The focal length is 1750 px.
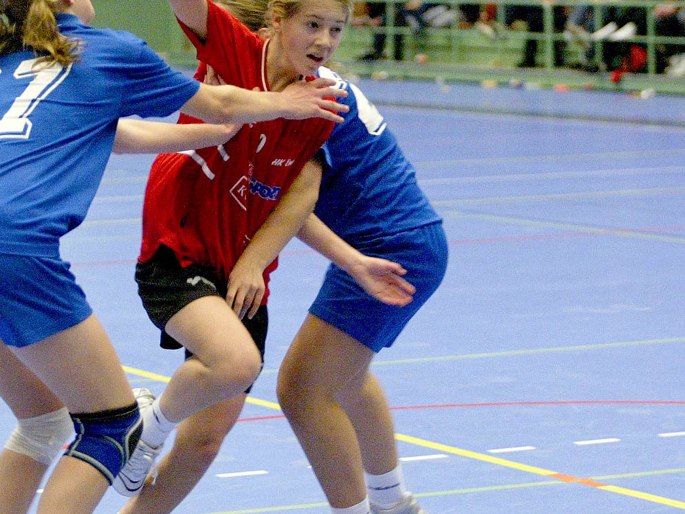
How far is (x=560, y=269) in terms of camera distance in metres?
9.62

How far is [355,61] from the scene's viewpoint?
86.8 feet

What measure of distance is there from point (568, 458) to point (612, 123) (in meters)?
12.4

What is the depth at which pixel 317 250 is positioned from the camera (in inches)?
180

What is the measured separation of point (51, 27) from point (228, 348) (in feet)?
2.96

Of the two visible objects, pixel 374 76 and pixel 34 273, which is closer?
pixel 34 273

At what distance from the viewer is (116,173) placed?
1486cm

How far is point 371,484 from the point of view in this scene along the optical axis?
195 inches

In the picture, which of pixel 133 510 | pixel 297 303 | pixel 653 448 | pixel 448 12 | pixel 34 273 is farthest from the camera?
pixel 448 12

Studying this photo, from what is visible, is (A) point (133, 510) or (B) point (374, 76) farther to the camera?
(B) point (374, 76)

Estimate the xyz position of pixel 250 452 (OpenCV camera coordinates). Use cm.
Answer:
(-31, 66, 590)

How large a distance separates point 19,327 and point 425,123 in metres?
14.9

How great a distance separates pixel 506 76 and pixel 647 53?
2.47 m

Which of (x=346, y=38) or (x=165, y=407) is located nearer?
(x=165, y=407)

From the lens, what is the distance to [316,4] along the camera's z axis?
446cm

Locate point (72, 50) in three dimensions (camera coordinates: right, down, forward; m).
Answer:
(-0.61, -0.47, 3.96)

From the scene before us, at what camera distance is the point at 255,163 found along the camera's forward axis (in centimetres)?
453

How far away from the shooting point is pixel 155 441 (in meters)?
4.44

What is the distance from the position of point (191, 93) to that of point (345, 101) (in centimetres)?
63

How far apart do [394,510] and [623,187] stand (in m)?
8.49

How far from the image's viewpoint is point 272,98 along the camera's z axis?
427 cm

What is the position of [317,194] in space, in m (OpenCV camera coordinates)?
(-0.07, -0.16, 4.58)

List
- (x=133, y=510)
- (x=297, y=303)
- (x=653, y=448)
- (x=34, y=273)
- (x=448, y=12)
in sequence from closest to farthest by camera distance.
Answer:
(x=34, y=273) < (x=133, y=510) < (x=653, y=448) < (x=297, y=303) < (x=448, y=12)
